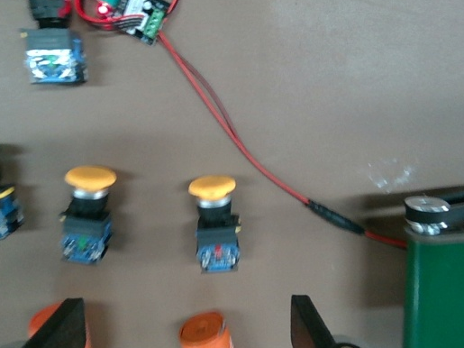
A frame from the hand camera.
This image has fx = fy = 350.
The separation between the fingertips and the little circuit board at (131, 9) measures 0.220 metres.
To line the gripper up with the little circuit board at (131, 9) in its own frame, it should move 0.052 metres left and 0.178 metres up.
